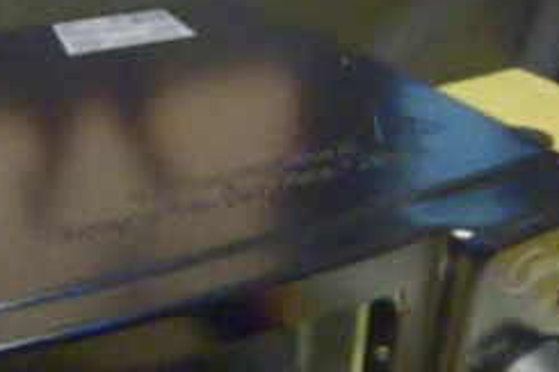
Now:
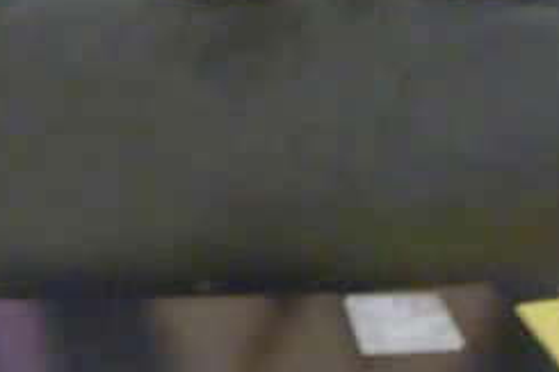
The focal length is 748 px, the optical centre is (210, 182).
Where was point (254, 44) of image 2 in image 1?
out of view
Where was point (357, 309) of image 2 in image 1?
[66, 30]
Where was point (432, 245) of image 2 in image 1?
hidden
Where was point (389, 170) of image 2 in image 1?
out of view
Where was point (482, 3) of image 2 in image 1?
out of view
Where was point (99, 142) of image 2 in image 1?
out of view
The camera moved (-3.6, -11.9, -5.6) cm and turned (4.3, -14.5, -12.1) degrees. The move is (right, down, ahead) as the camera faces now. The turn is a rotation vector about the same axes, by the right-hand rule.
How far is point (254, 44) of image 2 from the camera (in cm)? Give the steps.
Same point in image 1: out of view, so can't triangulate
Estimated depth ≈ 57.2 cm
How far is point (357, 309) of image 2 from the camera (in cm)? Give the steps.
Same point in image 1: (66, 30)
Lens distortion: too large to triangulate
Estimated depth ≈ 35.9 cm
